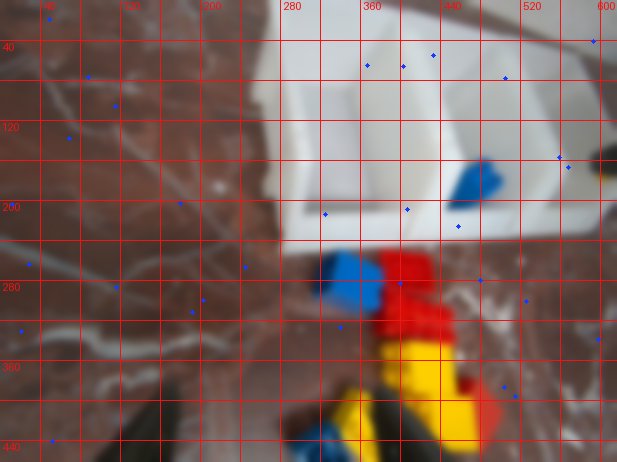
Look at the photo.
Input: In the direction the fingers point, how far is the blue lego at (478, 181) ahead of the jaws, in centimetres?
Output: 19.4 centimeters
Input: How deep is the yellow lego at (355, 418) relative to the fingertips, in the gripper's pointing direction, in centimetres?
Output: 5.9 centimeters
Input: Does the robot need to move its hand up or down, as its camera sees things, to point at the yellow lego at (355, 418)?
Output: down
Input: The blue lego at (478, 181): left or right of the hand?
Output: right
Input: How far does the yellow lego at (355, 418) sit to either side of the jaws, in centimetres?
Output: 5.5 centimeters to the right
